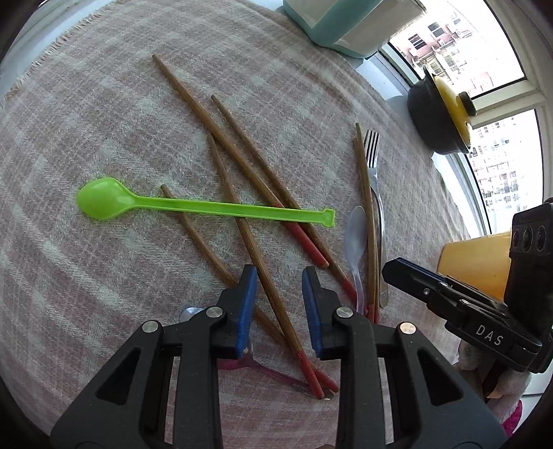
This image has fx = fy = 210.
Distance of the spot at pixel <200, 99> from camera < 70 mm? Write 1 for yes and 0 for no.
0
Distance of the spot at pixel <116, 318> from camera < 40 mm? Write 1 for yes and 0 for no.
0
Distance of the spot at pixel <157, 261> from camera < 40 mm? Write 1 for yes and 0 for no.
0
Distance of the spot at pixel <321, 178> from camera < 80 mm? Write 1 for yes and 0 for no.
0
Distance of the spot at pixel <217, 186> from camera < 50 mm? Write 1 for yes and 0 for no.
0
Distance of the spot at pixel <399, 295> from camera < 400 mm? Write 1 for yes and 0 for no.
1
